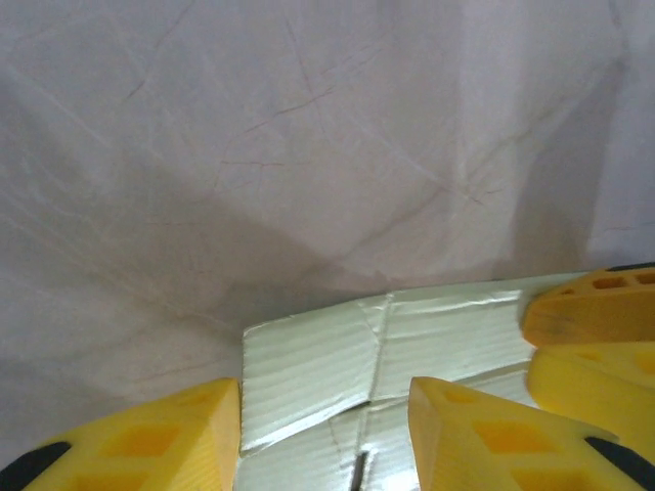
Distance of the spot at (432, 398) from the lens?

3.0 inches

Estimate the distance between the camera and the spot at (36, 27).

2.5 inches

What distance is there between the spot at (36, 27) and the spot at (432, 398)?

3.7 inches

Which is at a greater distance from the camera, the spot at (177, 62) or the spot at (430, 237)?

the spot at (430, 237)

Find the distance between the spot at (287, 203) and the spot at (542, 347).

3.3 inches

